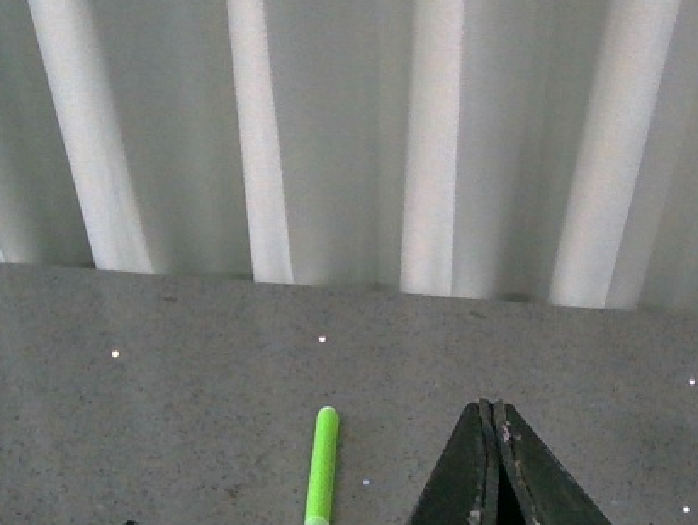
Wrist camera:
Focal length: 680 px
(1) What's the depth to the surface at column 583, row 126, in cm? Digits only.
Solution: 56.0
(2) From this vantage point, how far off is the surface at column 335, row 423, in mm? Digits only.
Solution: 480
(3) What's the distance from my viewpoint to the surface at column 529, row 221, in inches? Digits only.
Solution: 24.8
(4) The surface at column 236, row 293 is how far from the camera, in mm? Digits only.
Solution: 653
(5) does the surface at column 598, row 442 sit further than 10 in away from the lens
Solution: Yep.
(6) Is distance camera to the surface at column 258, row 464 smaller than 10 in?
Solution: Nope.
